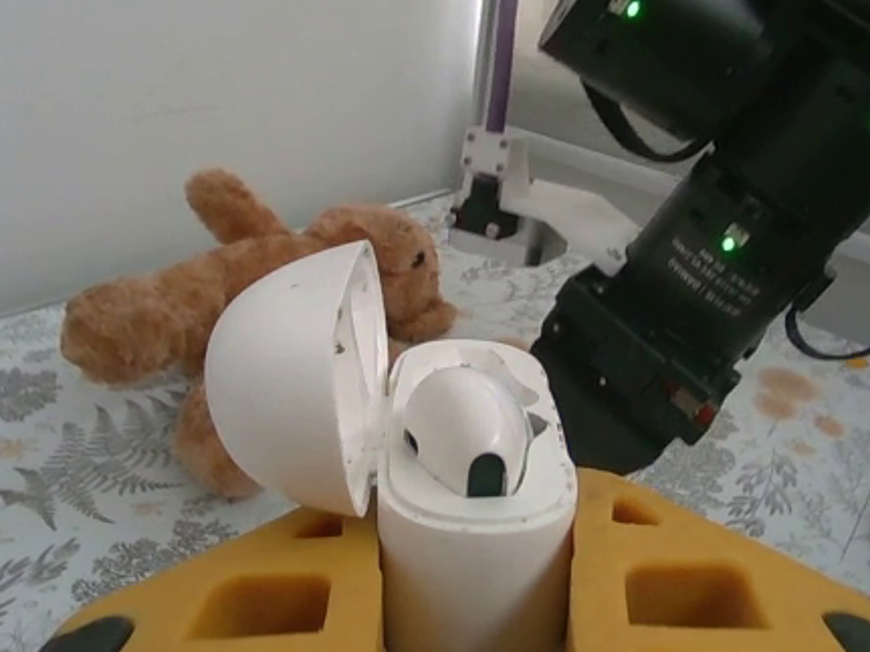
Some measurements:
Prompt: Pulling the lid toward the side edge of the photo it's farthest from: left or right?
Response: Right.

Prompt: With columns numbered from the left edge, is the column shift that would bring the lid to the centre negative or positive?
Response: Positive.

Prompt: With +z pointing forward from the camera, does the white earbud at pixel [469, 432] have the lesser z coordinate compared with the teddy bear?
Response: Yes.

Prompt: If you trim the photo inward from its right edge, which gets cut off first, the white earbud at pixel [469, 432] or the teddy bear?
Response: The white earbud.

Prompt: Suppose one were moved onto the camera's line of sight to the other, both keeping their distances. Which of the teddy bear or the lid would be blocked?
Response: The teddy bear.

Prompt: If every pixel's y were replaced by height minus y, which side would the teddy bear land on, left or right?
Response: Left.

